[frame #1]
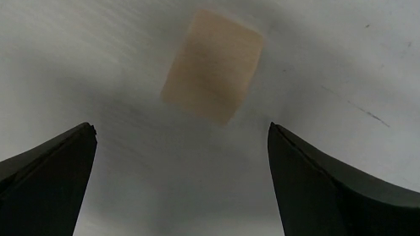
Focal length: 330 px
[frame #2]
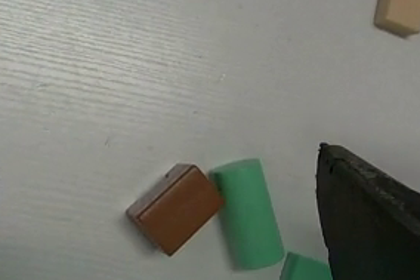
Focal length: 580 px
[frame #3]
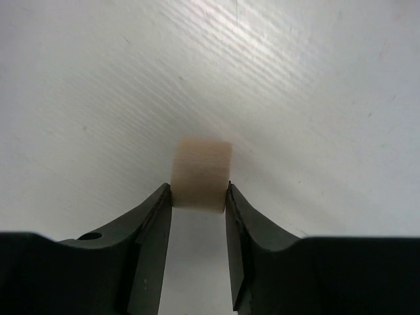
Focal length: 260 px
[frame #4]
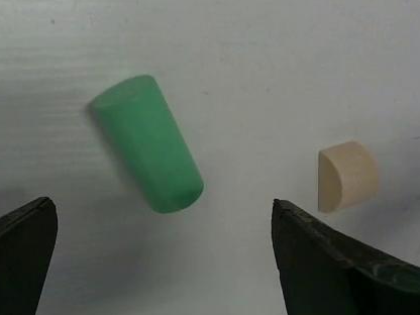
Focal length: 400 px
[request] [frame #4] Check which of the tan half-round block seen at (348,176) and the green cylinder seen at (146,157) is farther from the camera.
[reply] The tan half-round block.
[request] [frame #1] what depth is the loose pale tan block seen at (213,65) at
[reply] 122 mm.
